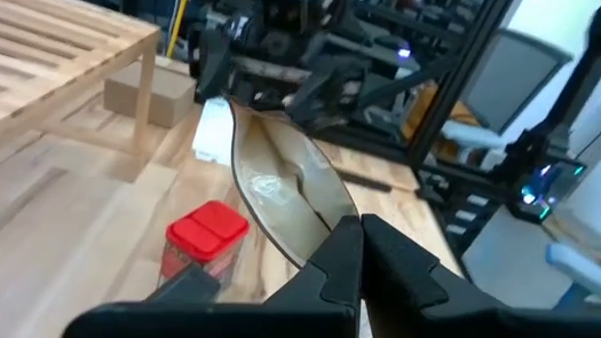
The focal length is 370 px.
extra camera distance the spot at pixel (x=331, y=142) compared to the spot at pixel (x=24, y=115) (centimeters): 51.1
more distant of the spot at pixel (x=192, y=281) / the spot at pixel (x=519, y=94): spot at pixel (x=519, y=94)
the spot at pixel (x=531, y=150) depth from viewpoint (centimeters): 73.2
